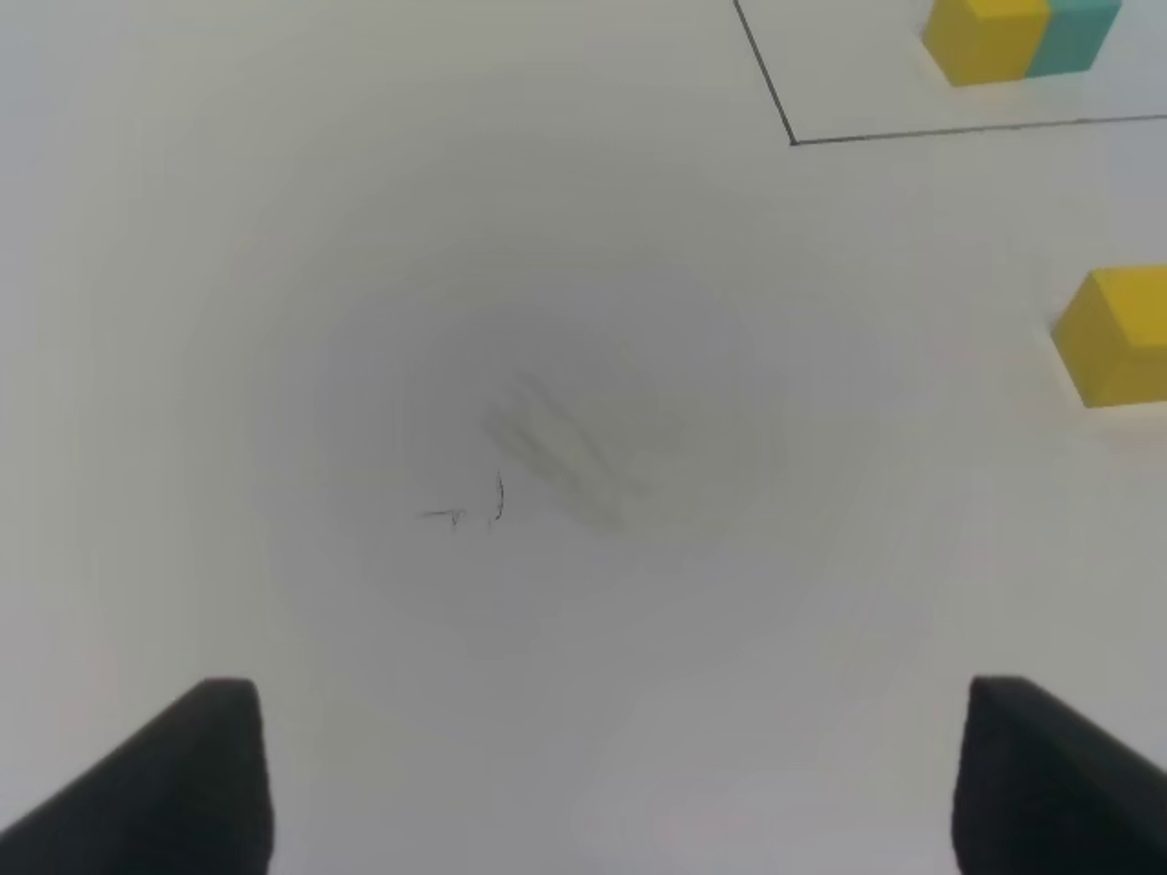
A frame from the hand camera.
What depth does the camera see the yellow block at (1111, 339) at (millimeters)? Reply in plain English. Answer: The yellow block at (1111, 339) has a depth from the camera of 421 mm.
